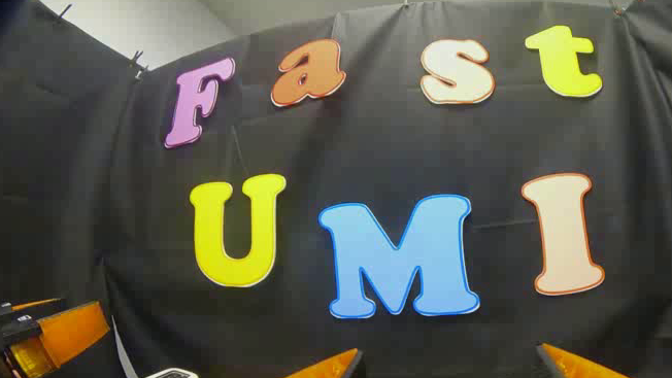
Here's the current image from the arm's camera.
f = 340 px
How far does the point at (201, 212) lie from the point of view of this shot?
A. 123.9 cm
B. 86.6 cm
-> B
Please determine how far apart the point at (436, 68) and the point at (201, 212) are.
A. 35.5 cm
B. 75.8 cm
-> B
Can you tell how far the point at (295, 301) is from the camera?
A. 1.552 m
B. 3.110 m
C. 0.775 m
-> C
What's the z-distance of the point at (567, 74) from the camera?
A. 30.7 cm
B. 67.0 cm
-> B
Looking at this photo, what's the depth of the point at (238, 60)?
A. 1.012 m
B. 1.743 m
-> A
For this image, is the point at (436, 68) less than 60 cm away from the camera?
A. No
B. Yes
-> A
